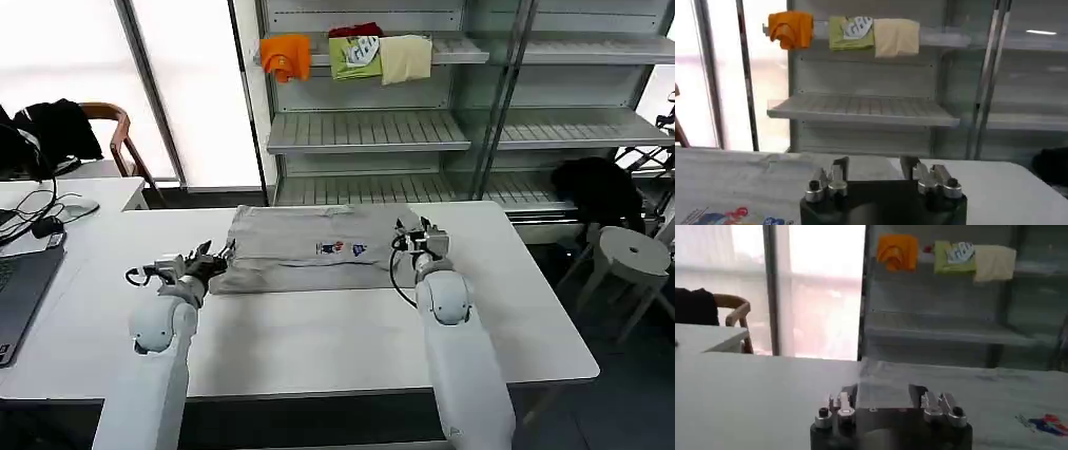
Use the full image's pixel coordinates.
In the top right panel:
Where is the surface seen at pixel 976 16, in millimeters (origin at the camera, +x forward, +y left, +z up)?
(904, -450, 410)

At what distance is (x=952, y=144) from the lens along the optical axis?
1261mm

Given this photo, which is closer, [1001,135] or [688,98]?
[1001,135]

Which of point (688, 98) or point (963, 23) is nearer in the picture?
point (963, 23)

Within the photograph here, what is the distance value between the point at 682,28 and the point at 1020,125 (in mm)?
2223

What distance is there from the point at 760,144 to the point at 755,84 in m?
0.470

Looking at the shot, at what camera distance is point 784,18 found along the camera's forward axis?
87.8cm

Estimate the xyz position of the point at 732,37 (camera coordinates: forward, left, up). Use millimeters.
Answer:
(1491, 984, 530)

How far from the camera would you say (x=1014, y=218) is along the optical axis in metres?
0.302

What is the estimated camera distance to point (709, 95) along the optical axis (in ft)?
5.222

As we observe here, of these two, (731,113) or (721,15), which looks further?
(731,113)

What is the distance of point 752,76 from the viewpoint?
153.3 centimetres

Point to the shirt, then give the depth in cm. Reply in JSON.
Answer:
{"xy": [741, 180], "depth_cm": 35.4}

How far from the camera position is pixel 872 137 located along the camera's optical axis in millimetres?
1364

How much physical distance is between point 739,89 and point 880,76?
3.568 feet

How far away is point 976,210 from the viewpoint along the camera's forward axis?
0.313 m

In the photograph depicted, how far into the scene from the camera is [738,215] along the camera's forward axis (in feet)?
0.916

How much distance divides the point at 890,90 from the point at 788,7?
779 millimetres
